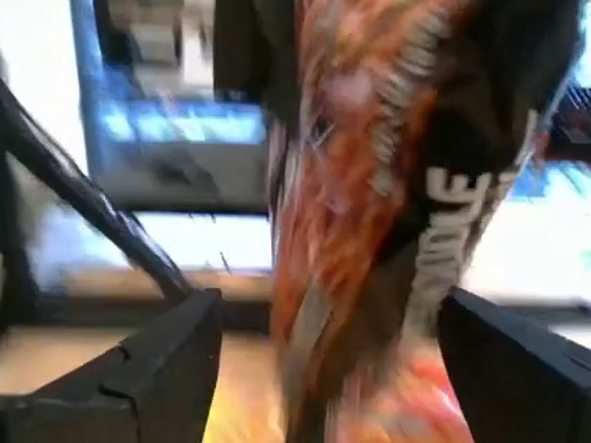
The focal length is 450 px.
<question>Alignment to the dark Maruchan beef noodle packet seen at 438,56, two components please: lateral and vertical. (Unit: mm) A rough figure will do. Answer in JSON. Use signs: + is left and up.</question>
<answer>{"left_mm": -12, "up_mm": 56}</answer>
